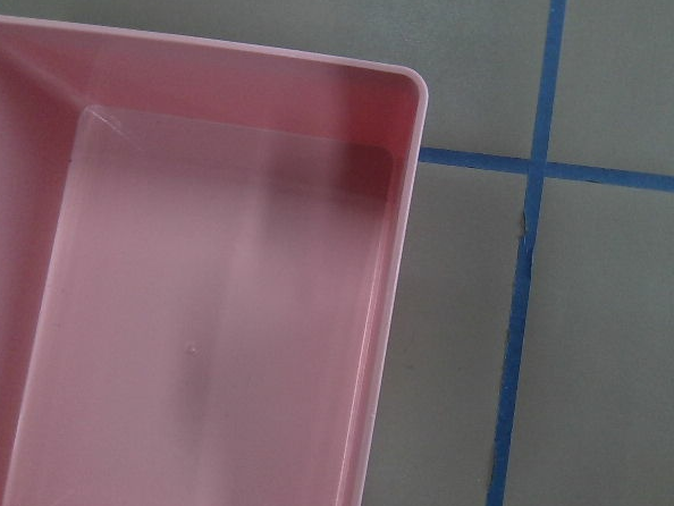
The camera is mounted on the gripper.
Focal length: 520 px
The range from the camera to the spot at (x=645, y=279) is 334 mm.
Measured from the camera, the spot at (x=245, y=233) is 351 mm away.
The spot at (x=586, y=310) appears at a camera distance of 335 mm.
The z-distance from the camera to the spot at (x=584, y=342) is 333 mm.
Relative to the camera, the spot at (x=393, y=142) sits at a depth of 332 mm.
